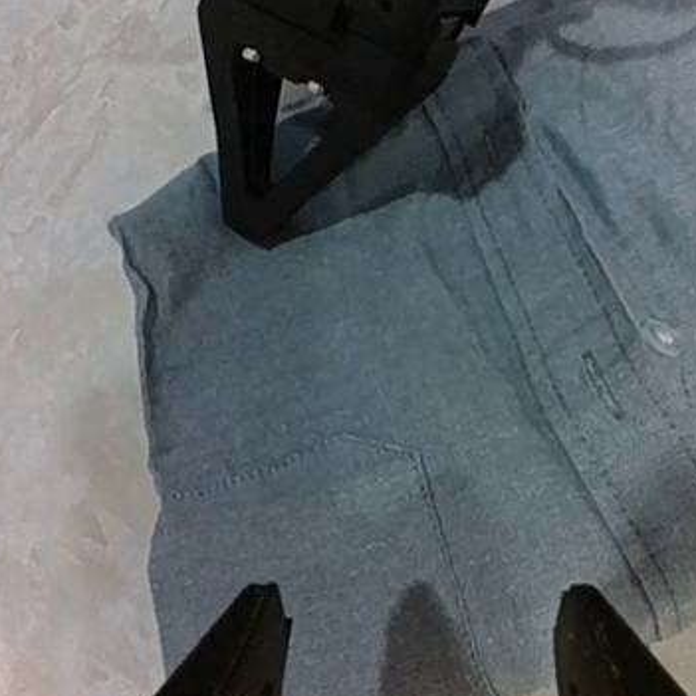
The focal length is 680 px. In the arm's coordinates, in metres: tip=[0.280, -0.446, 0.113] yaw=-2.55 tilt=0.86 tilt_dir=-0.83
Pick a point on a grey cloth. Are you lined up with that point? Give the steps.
Grey cloth: at (675, 296)
Spot straight below the gripper: (465, 594)
Offset right in the image: about 0.058 m
Offset up in the image: about 0.073 m
Image right, in the arm's axes = (cos(yaw), sin(yaw)) = (cos(-2.55), sin(-2.55)) = (-0.830, -0.558)
Image up, in the arm's axes = (-sin(yaw), cos(yaw)) = (0.558, -0.830)
Move = offset right * image right + offset up * image up = 0.058 * (-0.830, -0.558) + 0.073 * (0.558, -0.830) = (-0.007, -0.093) m
Goal = tip + move = (0.280, -0.446) + (-0.007, -0.093) = (0.273, -0.539) m
Length of the move = sqrt((-0.007)^2 + (-0.093)^2) = 0.093 m
Lined up (within 0.02 m)? 0.093 >= 0.02, so no
